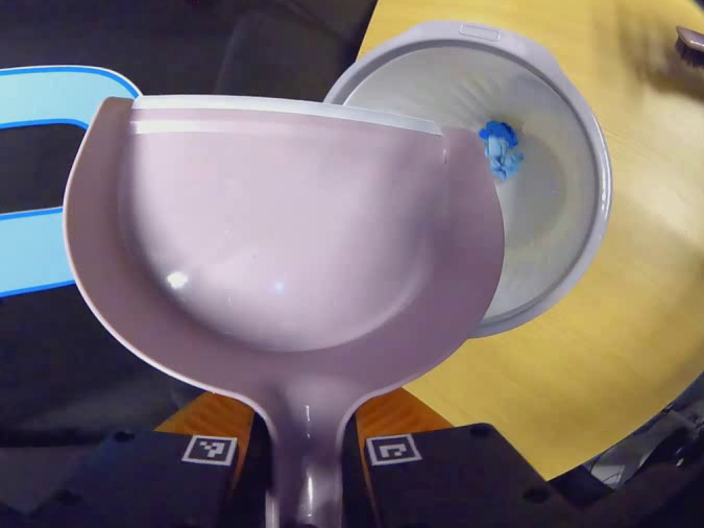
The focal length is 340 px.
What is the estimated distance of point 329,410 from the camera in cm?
11.1

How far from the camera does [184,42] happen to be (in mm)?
173

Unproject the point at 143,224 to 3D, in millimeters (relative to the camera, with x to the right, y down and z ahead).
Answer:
(-99, -20, 136)

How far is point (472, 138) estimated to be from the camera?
163 millimetres

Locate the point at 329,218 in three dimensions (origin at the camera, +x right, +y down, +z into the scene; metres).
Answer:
(-0.011, -0.025, 0.161)

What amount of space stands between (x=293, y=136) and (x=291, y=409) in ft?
0.46

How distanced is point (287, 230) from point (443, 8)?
0.675 ft

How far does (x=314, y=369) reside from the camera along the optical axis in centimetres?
13.3

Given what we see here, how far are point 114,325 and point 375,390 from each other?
0.10m

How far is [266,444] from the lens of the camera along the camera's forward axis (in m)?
0.09

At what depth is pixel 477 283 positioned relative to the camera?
0.482 ft

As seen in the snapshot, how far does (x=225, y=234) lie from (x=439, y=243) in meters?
0.11

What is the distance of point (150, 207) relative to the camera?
0.14 meters

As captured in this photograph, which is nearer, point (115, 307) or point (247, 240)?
point (115, 307)

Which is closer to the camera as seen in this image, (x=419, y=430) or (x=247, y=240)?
(x=419, y=430)

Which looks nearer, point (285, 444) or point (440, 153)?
point (285, 444)

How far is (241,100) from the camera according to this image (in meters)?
0.14

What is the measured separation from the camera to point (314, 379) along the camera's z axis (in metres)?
0.13

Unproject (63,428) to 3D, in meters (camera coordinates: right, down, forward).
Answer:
(-0.362, 0.262, 0.261)

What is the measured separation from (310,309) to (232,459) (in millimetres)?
95

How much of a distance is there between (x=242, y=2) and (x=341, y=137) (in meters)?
0.18
